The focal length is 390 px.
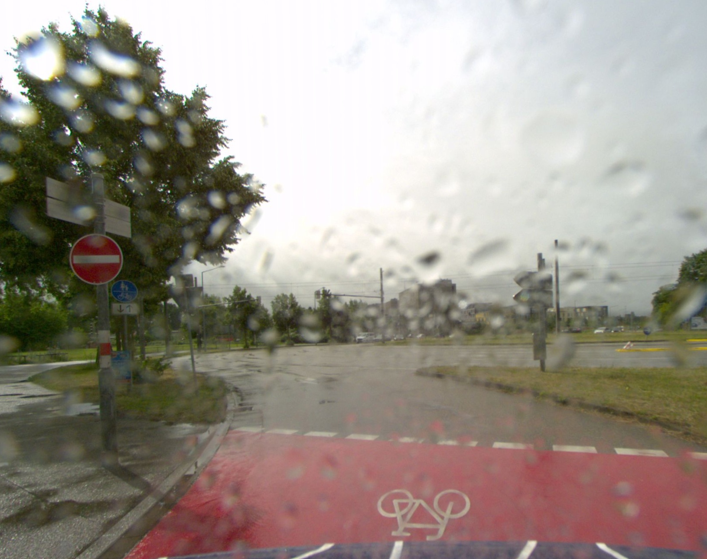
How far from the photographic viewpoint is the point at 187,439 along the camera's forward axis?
6595mm

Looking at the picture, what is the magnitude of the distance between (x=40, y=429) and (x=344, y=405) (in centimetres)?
577

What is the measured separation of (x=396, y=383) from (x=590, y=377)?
5630 mm

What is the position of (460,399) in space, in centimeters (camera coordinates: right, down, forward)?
(251, 278, 869)

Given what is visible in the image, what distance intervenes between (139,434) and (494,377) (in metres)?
8.40

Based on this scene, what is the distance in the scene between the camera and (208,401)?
994 cm

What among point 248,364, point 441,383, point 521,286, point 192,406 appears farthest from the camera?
point 248,364

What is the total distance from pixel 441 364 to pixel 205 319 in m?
53.0

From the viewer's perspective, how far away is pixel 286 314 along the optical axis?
2748 inches

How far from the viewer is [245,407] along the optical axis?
30.8ft

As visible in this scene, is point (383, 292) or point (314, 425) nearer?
point (314, 425)

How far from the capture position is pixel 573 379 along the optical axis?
31.2 ft

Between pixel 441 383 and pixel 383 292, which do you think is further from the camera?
pixel 383 292

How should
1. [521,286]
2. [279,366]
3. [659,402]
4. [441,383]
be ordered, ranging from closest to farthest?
[659,402] < [521,286] < [441,383] < [279,366]

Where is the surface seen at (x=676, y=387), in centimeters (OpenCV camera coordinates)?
(715, 232, 769)

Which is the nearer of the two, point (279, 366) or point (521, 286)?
point (521, 286)

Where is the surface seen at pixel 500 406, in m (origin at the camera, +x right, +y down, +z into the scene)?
(2.96, 2.54, 7.38)

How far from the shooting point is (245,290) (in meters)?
61.2

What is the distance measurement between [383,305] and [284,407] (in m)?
36.9

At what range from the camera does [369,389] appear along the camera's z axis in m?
11.0

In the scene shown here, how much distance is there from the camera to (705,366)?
32.2 ft

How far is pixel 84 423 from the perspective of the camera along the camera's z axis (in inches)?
330

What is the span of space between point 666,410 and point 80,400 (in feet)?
45.3
